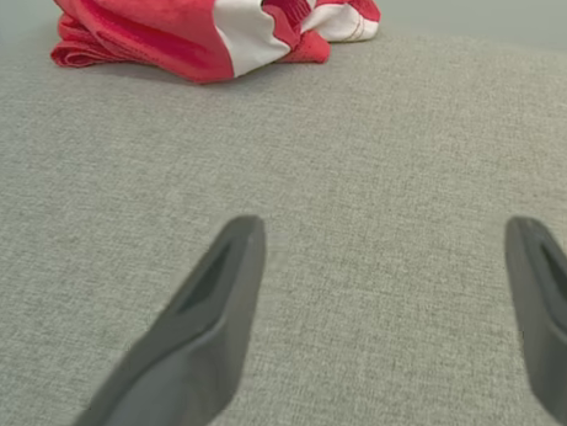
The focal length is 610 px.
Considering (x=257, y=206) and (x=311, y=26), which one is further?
(x=311, y=26)

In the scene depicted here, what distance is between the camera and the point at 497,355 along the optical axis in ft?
0.65

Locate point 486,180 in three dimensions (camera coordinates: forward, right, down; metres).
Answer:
(0.266, 0.093, -0.015)

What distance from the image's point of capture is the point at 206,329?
86 millimetres

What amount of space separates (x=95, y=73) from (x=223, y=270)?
11.08 inches

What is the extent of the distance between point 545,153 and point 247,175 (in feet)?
0.48

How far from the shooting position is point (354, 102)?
1.054 feet

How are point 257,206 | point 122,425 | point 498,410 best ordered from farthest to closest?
point 257,206 > point 498,410 > point 122,425

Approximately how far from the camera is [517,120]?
12.17 inches

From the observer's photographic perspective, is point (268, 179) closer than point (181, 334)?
No

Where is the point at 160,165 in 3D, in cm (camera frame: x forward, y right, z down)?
(27.6, -5.4, -2.1)

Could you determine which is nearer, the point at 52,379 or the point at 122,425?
the point at 122,425

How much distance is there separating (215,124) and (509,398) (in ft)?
0.61

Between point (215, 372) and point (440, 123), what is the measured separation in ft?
0.81

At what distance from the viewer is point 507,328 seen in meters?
0.20

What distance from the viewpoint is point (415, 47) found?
389mm

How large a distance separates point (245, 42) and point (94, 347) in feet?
0.58

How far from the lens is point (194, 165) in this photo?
0.28 meters

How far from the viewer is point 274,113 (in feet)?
1.01

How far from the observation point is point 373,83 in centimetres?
33.9

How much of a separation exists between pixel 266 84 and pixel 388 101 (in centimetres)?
6.8

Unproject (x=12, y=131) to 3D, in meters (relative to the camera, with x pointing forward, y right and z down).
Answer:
(0.301, -0.126, -0.039)

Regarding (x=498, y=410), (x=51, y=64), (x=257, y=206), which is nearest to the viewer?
(x=498, y=410)
